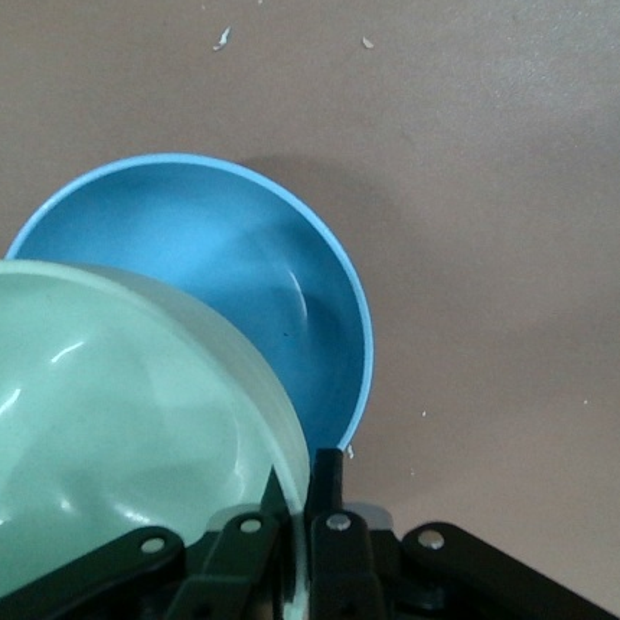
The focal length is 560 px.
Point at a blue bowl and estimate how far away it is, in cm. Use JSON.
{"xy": [228, 260], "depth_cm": 22.8}
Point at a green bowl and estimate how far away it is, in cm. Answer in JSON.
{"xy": [55, 433], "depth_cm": 17.8}
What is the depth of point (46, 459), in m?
0.18
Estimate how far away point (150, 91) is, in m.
0.23
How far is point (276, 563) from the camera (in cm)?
11.1
